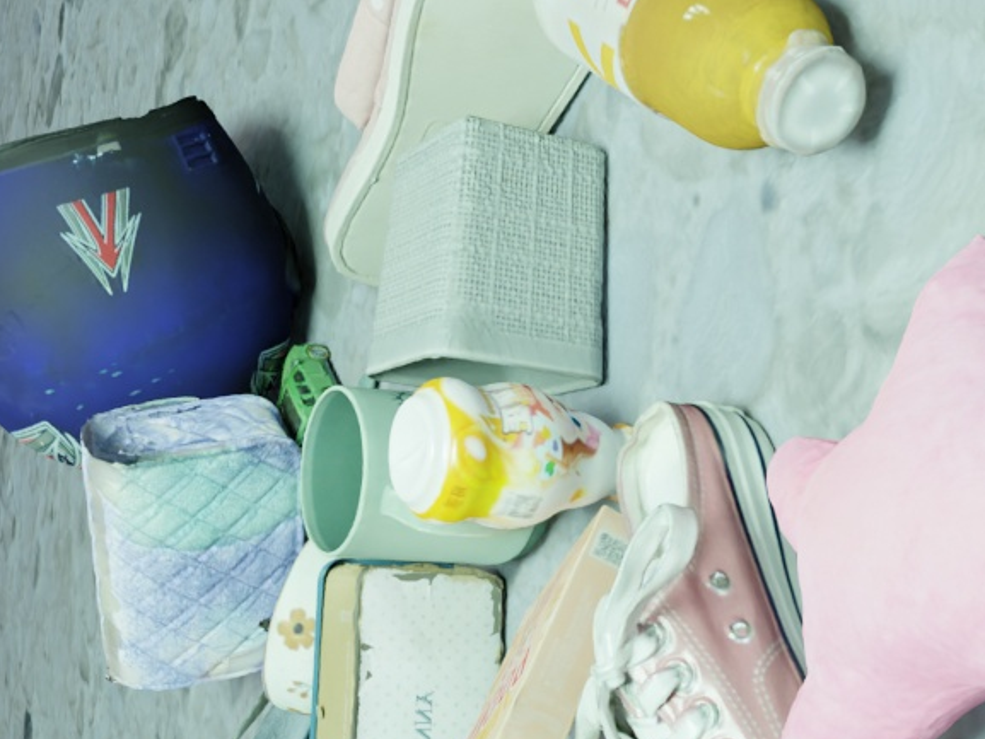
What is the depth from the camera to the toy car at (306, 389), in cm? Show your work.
Opposite edges: (327, 346), (282, 414)
Physical span across the line of sight ≈ 5.3 cm
Span in pixels = √((327 - 282)² + (414 - 346)²) = 82 px
Focal length ≈ 1570 px
Distance from the camera = focal length × physical span / span in pixels = 1570 × 5.3 / 82 = 101.5 cm
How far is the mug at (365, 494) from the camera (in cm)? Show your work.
Opposite edges: (303, 525), (541, 525)
Physical span across the line of sight ≈ 11.4 cm
Span in pixels = 541 - 303 = 238 px
Distance from the camera = focal length × physical span / span in pixels = 1570 × 11.4 / 238 = 75.2 cm
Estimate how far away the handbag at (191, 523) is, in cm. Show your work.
Opposite edges: (191, 397), (191, 687)
Physical span across the line of sight ≈ 18.8 cm
Span in pixels = 687 - 397 = 290 px
Distance from the camera = focal length × physical span / span in pixels = 1570 × 18.8 / 290 = 101.8 cm
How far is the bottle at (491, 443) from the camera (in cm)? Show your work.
Opposite edges: (388, 443), (617, 467)
Physical span across the line of sight ≈ 10.0 cm
Span in pixels = √((617 - 388)² + (467 - 443)²) = 230 px
Distance from the camera = focal length × physical span / span in pixels = 1570 × 10.0 / 230 = 68.3 cm
